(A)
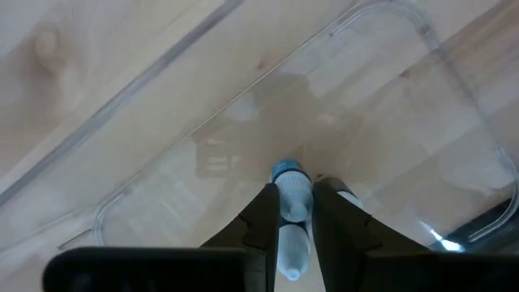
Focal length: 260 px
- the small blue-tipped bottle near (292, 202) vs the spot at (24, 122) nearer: The small blue-tipped bottle near (292, 202)
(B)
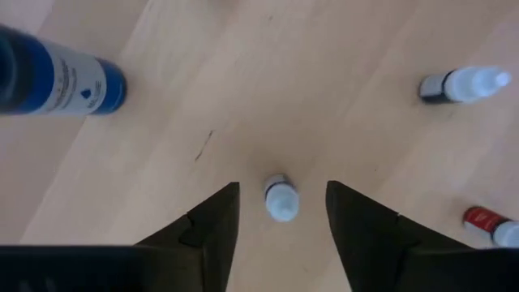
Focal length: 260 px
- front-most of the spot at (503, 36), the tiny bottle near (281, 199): The tiny bottle near (281, 199)
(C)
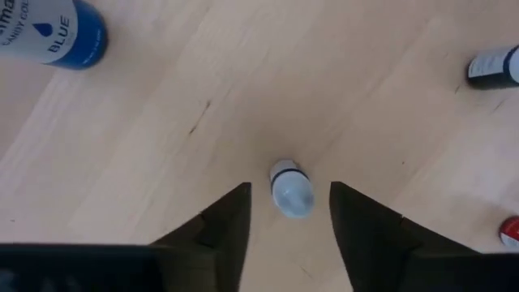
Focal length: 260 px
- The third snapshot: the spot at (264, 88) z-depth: 134 millimeters
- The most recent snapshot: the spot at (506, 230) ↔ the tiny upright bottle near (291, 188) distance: 134 millimeters
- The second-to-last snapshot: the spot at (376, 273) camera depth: 70 millimeters
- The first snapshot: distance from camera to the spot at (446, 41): 133 millimeters
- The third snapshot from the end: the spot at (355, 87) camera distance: 139 millimeters
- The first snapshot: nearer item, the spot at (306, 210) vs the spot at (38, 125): The spot at (306, 210)
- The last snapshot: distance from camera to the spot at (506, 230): 145 millimeters
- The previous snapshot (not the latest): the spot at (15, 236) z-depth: 175 millimeters
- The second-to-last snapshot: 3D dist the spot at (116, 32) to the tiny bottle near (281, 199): 141 millimeters
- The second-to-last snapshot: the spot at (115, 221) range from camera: 174 millimeters
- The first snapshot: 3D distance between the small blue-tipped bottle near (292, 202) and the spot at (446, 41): 117 millimeters
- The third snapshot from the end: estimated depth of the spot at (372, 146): 145 millimeters
